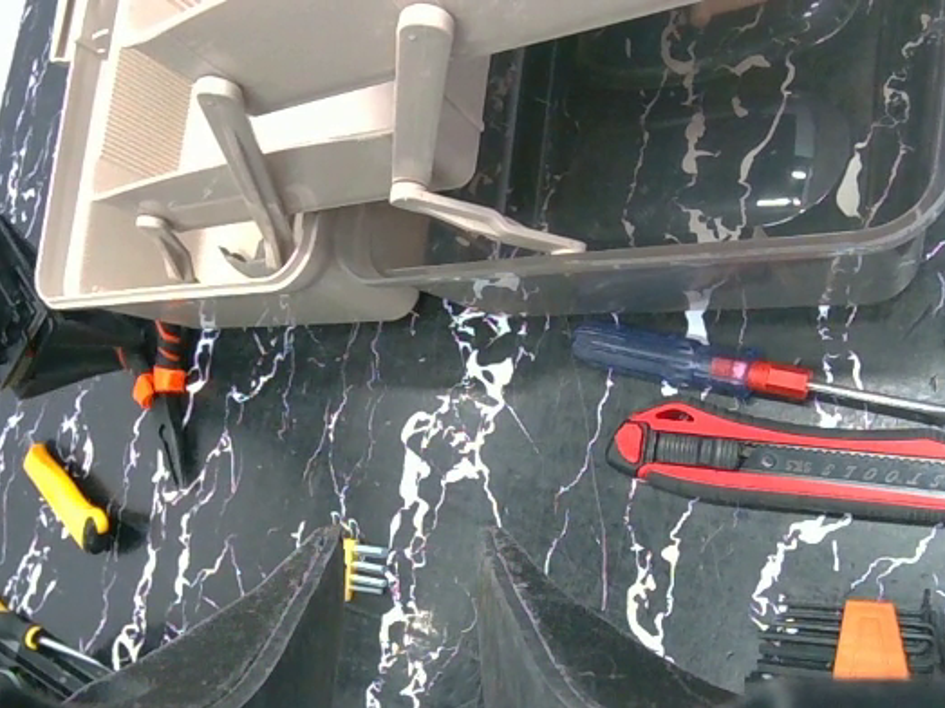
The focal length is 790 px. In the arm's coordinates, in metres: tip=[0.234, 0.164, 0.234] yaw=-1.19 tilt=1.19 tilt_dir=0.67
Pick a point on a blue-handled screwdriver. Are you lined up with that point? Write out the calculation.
Blue-handled screwdriver: at (656, 356)
Spot straight below the gripper: (698, 576)
Offset right in the image ≈ -0.006 m
Offset up in the image ≈ 0.094 m
Image right, in the arm's axes = (cos(yaw), sin(yaw)) = (cos(-1.19), sin(-1.19)) = (0.372, -0.928)
Image up, in the arm's axes = (-sin(yaw), cos(yaw)) = (0.928, 0.372)
Move = offset right × image right + offset up × image up = -0.006 × (0.372, -0.928) + 0.094 × (0.928, 0.372) = (0.085, 0.041) m
Target = tip + move = (0.234, 0.164) + (0.085, 0.041) = (0.319, 0.205) m
Length of the move = √(0.085² + 0.041²) = 0.094 m
Lined up (within 0.02 m)? 0.094 ≥ 0.02, so no
